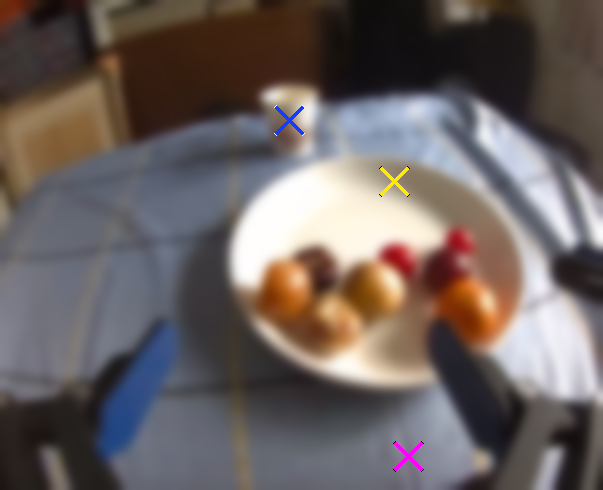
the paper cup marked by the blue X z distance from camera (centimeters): 38.2
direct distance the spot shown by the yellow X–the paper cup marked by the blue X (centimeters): 15.1
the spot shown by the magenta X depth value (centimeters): 17.1
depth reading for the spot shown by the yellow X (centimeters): 34.5
